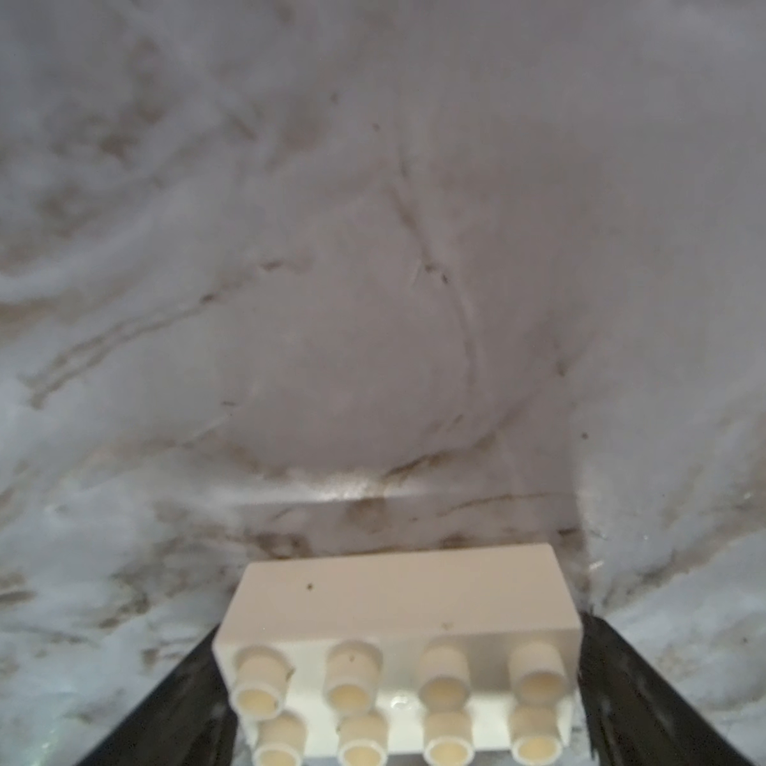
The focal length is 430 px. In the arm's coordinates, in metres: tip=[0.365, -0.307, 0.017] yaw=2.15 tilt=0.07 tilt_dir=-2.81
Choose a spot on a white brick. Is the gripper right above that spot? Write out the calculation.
White brick: at (402, 596)
Where the gripper would land: (412, 642)
Gap right in the picture ~ -0.002 m
Gap up in the picture ~ 0.021 m
Picture right, in the arm's axes = (cos(yaw), sin(yaw)) = (cos(2.15), sin(2.15)) = (-0.547, 0.837)
Picture up, in the arm's axes = (-sin(yaw), cos(yaw)) = (-0.837, -0.547)
Move = gap right * picture right + gap up * picture up = -0.002 * (-0.547, 0.837) + 0.021 * (-0.837, -0.547) = (-0.016, -0.013) m
Goal = tip + move = (0.365, -0.307) + (-0.016, -0.013) = (0.349, -0.320) m
Distance to move = sqrt((-0.016)**2 + (-0.013)**2) = 0.021 m
Lined up (within 0.02 m)? 0.021 >= 0.02, so no
